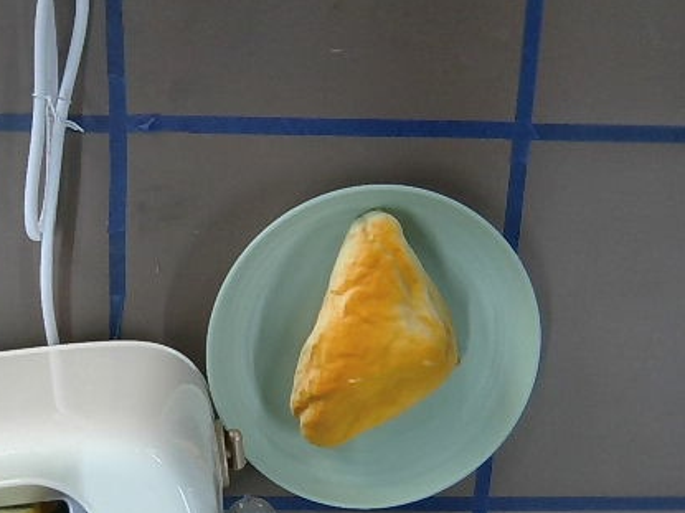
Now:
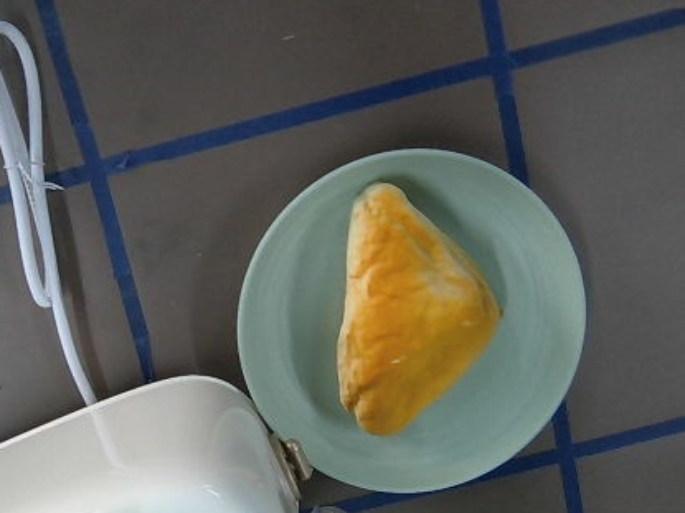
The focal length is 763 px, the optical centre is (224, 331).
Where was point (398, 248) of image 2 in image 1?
[383, 276]
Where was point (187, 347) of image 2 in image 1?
[158, 315]
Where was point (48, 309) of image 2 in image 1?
[37, 243]
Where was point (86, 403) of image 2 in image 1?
[48, 342]
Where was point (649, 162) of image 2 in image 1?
[629, 260]
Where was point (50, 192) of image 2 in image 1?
[69, 131]
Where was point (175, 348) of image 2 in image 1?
[147, 314]
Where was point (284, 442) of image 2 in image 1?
[227, 430]
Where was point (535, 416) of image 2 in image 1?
[462, 463]
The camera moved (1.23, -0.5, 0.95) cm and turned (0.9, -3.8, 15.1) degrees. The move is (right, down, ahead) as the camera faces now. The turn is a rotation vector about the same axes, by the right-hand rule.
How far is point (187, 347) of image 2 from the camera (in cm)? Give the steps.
Same point in image 1: (158, 315)
Lens distortion: small
Without the rotation = (158, 315) rotated by (-0.9, 3.8, -15.1) degrees = (208, 338)
Parallax in x = 208 - 187 = 21 px
Pixels from centre = 208 - 224 = -16 px
Depth = (focal length × move right - pixels from centre × move ahead) / parallax = (763 × 1.23 - (-16) × 0.95) / 21 = (938.49 - (-15.2)) / 21 = 953.69 / 21 = 45.4 cm
